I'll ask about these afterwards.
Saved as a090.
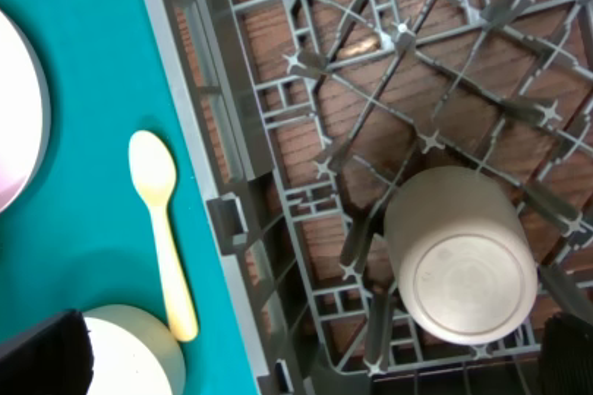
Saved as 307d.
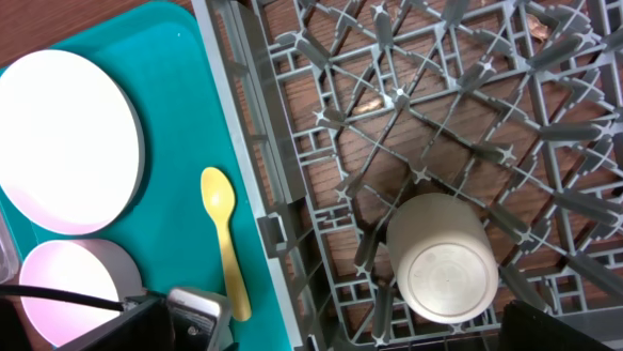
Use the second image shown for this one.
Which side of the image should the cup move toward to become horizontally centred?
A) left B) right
A
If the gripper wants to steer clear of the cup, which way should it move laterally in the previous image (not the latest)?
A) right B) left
B
